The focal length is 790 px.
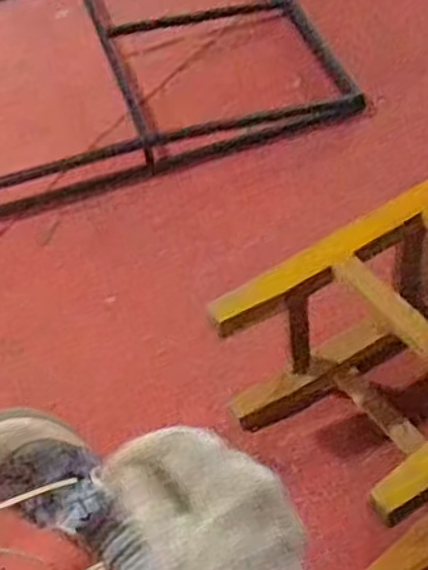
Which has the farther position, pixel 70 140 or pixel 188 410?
pixel 70 140

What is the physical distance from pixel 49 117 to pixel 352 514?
0.830m

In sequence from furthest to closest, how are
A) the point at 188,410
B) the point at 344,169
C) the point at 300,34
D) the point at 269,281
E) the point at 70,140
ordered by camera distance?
the point at 300,34, the point at 70,140, the point at 344,169, the point at 188,410, the point at 269,281

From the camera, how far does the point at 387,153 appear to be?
3.727 feet

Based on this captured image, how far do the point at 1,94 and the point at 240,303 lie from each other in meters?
0.812

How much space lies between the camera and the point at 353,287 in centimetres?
74.8

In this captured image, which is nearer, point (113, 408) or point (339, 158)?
point (113, 408)

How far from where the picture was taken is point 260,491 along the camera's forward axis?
36.7cm

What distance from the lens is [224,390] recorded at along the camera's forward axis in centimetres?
91.5

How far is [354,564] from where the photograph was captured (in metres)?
0.739

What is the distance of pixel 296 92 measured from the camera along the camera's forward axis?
1.291m

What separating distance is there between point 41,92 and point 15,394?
0.581 m

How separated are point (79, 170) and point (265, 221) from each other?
1.006 feet

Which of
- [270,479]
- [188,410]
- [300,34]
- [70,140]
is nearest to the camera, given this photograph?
[270,479]

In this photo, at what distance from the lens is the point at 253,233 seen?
1.063m

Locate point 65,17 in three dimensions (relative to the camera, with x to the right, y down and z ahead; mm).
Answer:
(-258, -463, 1486)

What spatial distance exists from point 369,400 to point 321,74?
62.6cm

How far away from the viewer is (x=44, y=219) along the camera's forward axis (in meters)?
1.158

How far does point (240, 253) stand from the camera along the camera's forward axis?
3.408 feet

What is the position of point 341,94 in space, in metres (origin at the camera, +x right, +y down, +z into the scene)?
(0.202, -0.295, 1.278)

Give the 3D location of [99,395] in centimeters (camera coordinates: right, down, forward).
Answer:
(-14.0, 13.7, 96.7)

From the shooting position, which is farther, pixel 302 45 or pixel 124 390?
pixel 302 45

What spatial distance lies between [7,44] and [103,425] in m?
0.826
